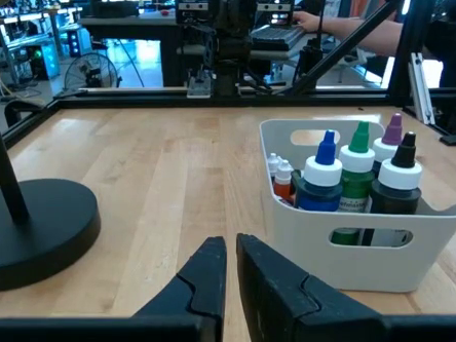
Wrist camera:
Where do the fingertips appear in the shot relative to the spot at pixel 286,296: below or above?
above
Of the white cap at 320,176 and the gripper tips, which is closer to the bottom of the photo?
the gripper tips
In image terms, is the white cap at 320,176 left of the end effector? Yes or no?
no
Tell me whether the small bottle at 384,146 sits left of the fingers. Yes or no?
no
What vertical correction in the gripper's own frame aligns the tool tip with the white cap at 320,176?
0.023 m down
